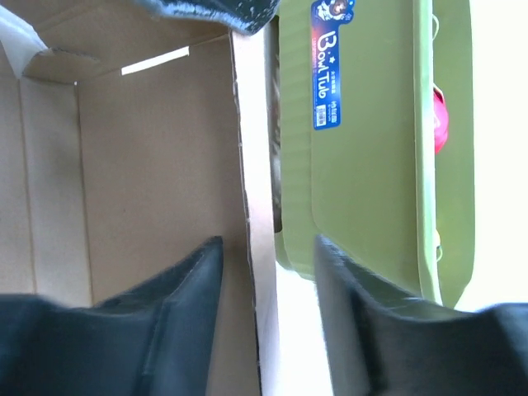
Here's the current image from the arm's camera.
Operator: What distance along the pointing axis separates the jaws from the box at [129, 168]? I need it in millimetres.
Robot: 46
Operator: teleop check: sideways distance from claw to the box at [129, 168]? I need it in millimetres.
Robot: 77 left
Operator: How far is the blue label in front of your fingers, counting only the gripper's forward direction? I need it in millimetres.
Robot: 228
Operator: Compute the lateral displacement of the blue label from the center of the fingertips. I need it in millimetres.
Robot: 55 right
